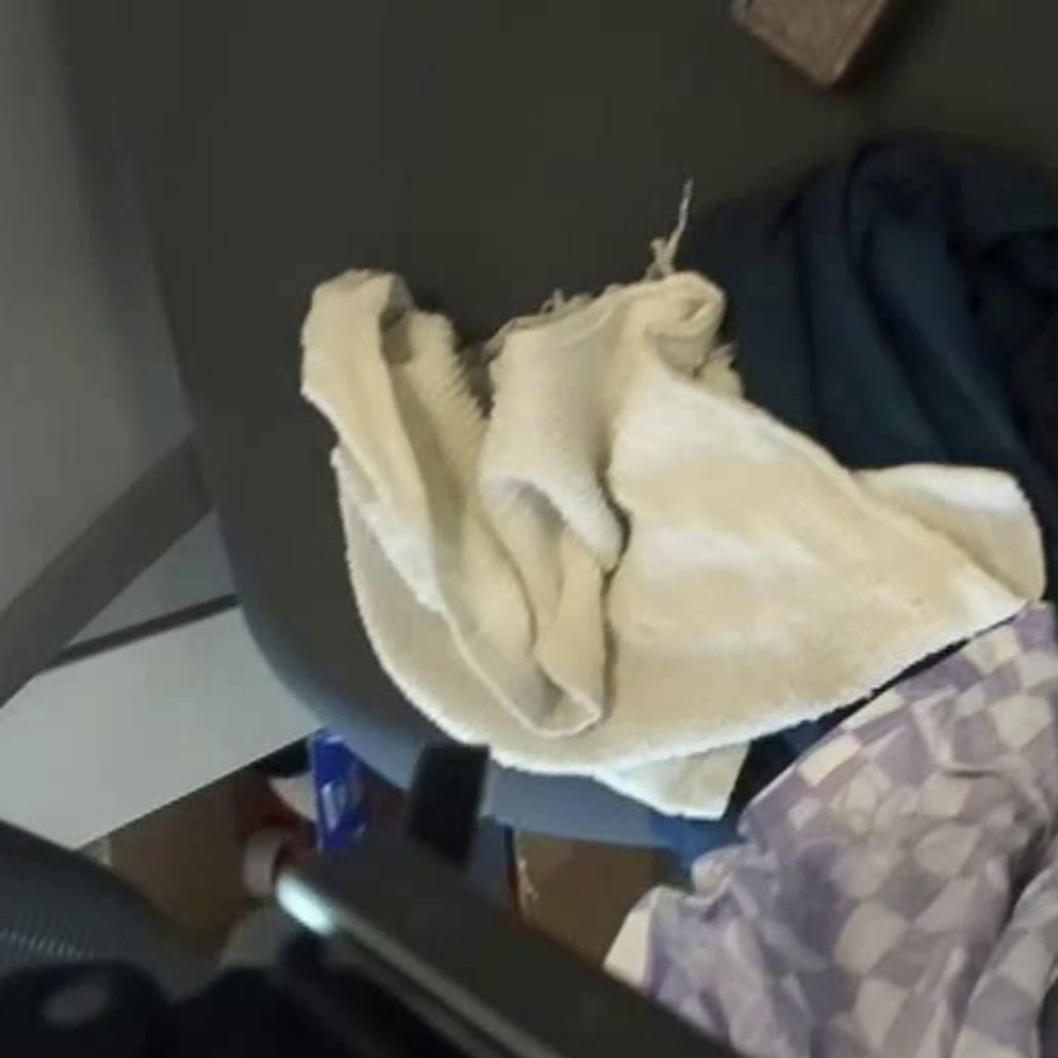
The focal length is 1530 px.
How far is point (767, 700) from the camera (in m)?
0.534
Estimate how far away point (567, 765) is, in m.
0.576
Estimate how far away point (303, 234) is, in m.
0.649
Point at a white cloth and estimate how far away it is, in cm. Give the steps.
Pixel: (644, 584)
Opposite edges: (670, 811), (674, 273)
Span in pixels = sqrt((674 - 670)**2 + (811 - 273)**2) = 538 px
True span ~ 19.9 cm
Depth = focal length * true span / span in pixels = 1530 * 19.9 / 538 = 56.6 cm
